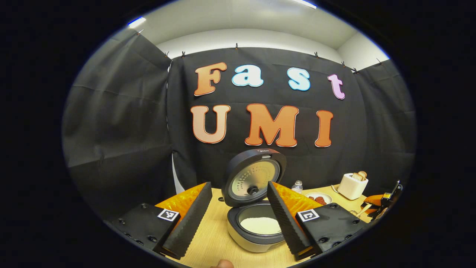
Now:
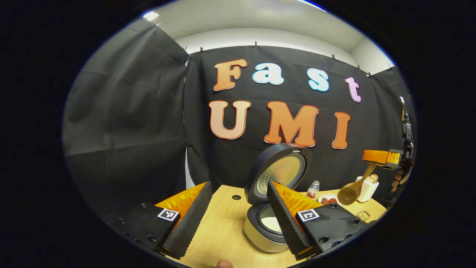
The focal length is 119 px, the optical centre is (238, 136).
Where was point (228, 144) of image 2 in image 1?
[211, 148]
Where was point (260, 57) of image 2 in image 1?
[240, 60]
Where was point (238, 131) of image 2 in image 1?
[219, 135]
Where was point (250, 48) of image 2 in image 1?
[231, 51]
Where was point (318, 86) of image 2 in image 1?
[298, 85]
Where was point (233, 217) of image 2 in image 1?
[219, 218]
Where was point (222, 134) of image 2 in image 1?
[205, 139]
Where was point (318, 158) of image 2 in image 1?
[301, 157]
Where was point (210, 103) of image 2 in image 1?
[192, 109]
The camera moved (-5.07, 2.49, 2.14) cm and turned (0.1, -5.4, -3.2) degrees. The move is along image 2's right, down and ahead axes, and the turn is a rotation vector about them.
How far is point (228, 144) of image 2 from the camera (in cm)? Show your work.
Same point in image 1: (211, 148)
Lens distortion: small
Without the rotation = (211, 148) rotated by (-0.1, 5.4, 3.2) degrees = (222, 147)
Disparity in x = 222 - 228 = -6 px, too small to triangulate
Depth ~ 84.4 cm
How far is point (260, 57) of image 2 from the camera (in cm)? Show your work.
Same point in image 1: (240, 60)
Lens distortion: too large to triangulate
Depth ~ 74.2 cm
